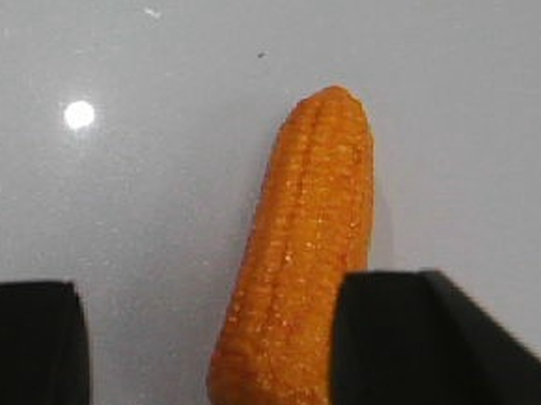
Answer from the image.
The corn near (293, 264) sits 31 centimeters from the camera.
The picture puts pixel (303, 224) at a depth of 31 centimeters.
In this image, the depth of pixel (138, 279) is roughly 35 centimeters.
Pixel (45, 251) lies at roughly 35 centimeters from the camera.
